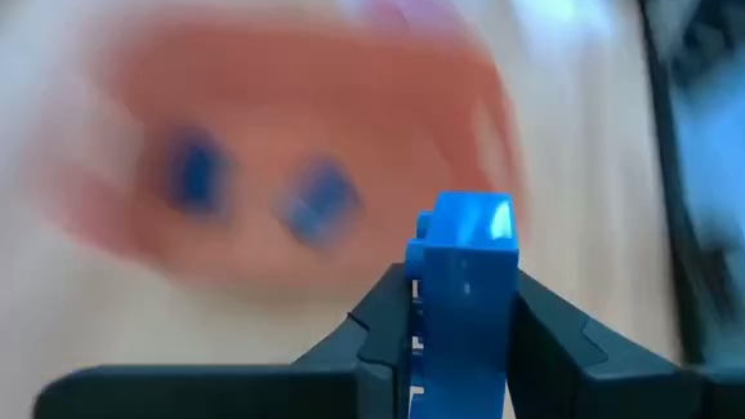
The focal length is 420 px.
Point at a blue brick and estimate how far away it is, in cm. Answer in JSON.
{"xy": [460, 284], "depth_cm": 8.2}
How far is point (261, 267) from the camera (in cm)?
33.3
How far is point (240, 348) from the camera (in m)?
0.310
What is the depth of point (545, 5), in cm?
52.6
